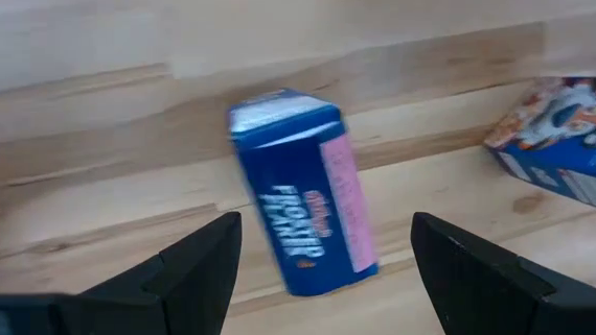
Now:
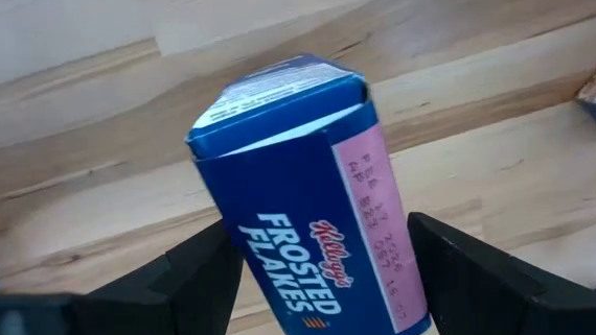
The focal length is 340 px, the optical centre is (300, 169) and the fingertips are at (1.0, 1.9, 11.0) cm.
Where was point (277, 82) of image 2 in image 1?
[281, 107]
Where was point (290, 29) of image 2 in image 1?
[280, 69]
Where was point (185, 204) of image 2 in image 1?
[178, 202]
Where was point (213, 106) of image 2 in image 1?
[240, 120]
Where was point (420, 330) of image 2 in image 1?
[371, 272]
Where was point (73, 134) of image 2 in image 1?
[83, 134]
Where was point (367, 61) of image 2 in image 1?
[336, 98]
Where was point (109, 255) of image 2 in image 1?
[98, 244]
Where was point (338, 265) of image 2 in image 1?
[322, 221]
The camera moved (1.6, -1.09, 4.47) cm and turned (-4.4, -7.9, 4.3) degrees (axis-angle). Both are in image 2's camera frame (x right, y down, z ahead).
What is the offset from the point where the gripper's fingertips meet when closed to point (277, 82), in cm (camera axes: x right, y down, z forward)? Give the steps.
Match in image 1: (281, 107)
Lens distortion: small
Corrected for the turn = (281, 107) rotated by (4.4, 7.9, -4.3) degrees = (322, 79)
Parallax in x = 322 − 277 = 45 px
Pixels from centre = 322 − 300 = 22 px
Depth = (focal length × move right − pixels from centre × move ahead) ÷ parallax = (340 × 1.6 − 22 × 4.47) ÷ 45 = (544 − 98.34) ÷ 45 = 445.66 ÷ 45 = 9.9 cm
Right of the camera = (x − centre x) × depth ÷ focal length = (277 − 300) × 9.9 ÷ 340 = -0.7 cm
Down from the camera = (y − centre y) × depth ÷ focal length = (82 − 169) × 9.9 ÷ 340 = -2.5 cm
Offset = (right, down, depth) − fingertips = (-0.7, -2.5, 9.9) − (1.0, 1.9, 11.0) = (-1.7, -4.4, -1.1) cm
If I closed now, would that point be between the fingertips? no
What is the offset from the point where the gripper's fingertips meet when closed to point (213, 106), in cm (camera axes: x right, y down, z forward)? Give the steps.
Match in image 1: (240, 120)
Lens distortion: small
Corrected for the turn = (240, 120) rotated by (4.4, 7.9, -4.3) degrees = (283, 97)
Parallax in x = 283 − 213 = 70 px
Pixels from centre = 283 − 300 = -17 px
Depth = (focal length × move right − pixels from centre × move ahead) ÷ parallax = (340 × 1.6 − (-17) × 4.47) ÷ 70 = (544 − (-75.99)) ÷ 70 = 619.99 ÷ 70 = 8.9 cm
Right of the camera = (x − centre x) × depth ÷ focal length = (213 − 300) × 8.9 ÷ 340 = -2.3 cm
Down from the camera = (y − centre y) × depth ÷ focal length = (106 − 169) × 8.9 ÷ 340 = -1.6 cm
Offset = (right, down, depth) − fingertips = (-2.3, -1.6, 8.9) − (1.0, 1.9, 11.0) = (-3.3, -3.5, -2.1) cm
If I closed now, would that point be between the fingertips? no
